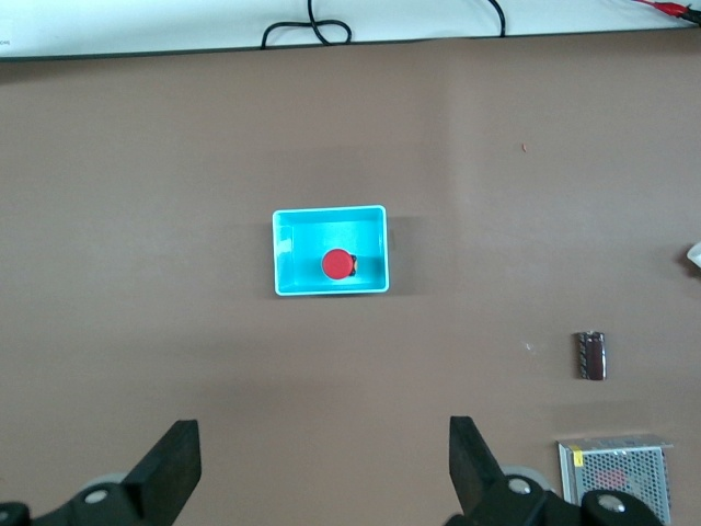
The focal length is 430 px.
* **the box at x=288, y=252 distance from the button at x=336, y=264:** 9.7 cm
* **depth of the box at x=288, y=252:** 59.1 cm
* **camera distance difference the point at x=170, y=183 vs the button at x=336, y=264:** 9.8 cm
